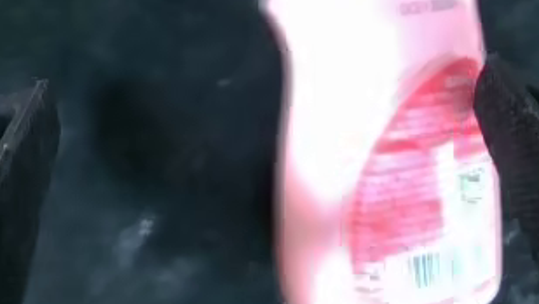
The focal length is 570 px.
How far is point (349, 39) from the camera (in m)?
0.117
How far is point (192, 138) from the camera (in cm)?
14.8
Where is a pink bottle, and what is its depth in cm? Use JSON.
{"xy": [388, 177], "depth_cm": 11.8}
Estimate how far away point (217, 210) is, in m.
0.151
